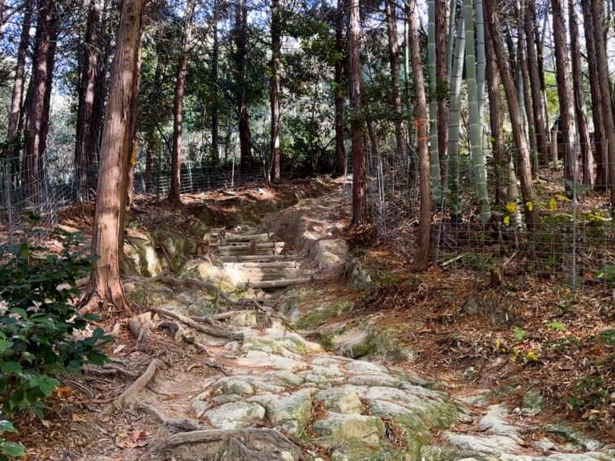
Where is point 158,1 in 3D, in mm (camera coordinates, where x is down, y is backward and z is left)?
(-5400, -11806, 3495)

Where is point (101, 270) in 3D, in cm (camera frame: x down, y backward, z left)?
(41, -521, 214)

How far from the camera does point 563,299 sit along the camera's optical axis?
482cm

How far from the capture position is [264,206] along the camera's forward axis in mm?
15592

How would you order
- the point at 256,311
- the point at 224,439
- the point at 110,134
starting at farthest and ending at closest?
the point at 256,311 > the point at 110,134 > the point at 224,439

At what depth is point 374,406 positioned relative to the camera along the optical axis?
3.41 meters

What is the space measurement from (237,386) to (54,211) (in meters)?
7.21

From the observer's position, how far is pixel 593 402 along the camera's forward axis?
3.24m

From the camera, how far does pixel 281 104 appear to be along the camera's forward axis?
19.1 meters

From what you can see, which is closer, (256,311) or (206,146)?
(256,311)

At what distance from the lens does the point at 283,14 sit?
1531 centimetres

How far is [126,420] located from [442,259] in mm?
5087

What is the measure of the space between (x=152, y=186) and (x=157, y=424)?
1654 cm

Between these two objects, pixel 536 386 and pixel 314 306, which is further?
pixel 314 306

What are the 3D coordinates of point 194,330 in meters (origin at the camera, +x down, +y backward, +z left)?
(1.09, -5.42, 1.23)

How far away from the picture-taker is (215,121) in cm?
2038

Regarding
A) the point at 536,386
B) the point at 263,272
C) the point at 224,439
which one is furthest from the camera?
the point at 263,272

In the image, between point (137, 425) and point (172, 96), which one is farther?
point (172, 96)

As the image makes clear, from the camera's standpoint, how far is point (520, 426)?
10.8ft

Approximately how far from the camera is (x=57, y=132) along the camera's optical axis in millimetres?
43354

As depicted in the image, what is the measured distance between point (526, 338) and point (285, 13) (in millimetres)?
13490

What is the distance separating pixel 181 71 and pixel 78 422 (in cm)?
1115

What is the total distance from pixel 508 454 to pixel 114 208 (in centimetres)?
431
